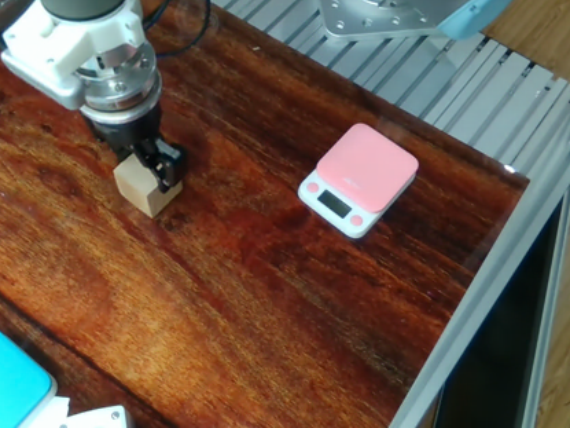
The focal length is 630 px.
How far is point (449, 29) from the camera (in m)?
0.886
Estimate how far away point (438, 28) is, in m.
0.908
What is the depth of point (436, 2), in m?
0.877
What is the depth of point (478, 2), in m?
0.841
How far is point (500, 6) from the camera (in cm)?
89.5
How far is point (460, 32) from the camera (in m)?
0.880
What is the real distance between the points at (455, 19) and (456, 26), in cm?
1.0
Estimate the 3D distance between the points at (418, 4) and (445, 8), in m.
0.053
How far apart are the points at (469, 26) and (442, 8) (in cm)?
4.4
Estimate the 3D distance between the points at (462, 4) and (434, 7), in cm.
4.3
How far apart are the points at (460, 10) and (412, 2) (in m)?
0.088
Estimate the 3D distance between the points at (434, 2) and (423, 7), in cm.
2.9
